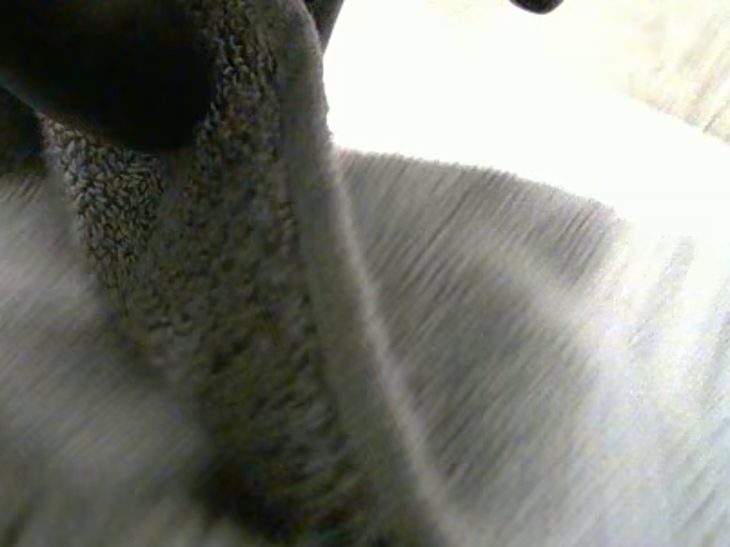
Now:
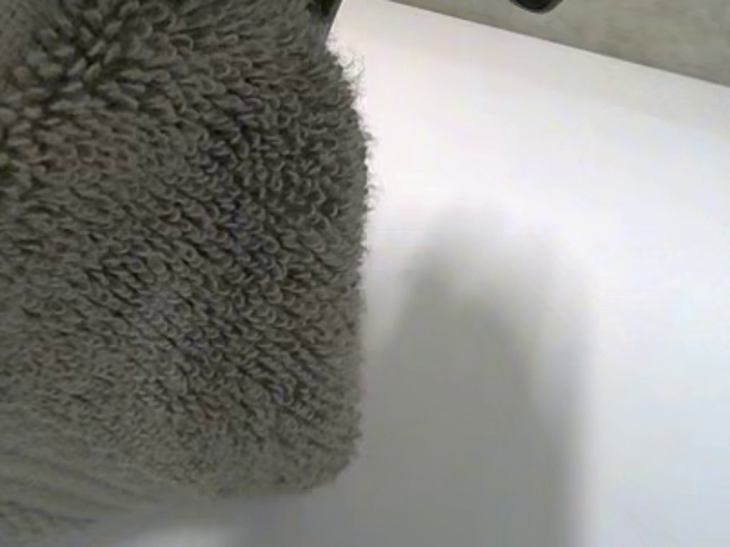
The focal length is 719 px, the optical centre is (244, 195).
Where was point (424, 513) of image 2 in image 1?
out of view
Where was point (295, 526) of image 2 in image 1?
out of view
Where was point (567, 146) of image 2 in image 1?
out of view
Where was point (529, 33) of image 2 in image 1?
out of view
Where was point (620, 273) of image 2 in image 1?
out of view
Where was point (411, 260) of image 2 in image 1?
out of view
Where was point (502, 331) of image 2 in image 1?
out of view
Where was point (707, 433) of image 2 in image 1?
out of view
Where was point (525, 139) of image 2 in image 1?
out of view
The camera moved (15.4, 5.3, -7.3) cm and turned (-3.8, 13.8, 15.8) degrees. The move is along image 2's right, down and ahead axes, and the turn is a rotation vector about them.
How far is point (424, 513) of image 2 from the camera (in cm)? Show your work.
In image 1: out of view, so can't triangulate
Estimated depth ~ 27.1 cm
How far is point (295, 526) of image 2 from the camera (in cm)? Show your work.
In image 1: out of view, so can't triangulate
Estimated depth ~ 26.1 cm
